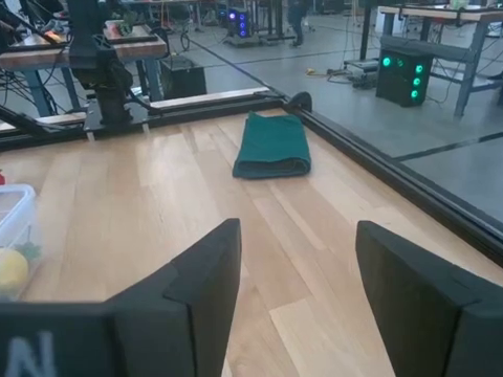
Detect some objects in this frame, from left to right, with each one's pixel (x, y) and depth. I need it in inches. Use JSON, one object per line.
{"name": "black computer tower", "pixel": [181, 78], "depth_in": 91.3}
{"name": "black computer tower", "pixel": [239, 19], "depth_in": 193.5}
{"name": "folded green cloth", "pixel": [274, 146], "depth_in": 22.6}
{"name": "black computer tower", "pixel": [402, 79], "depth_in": 121.6}

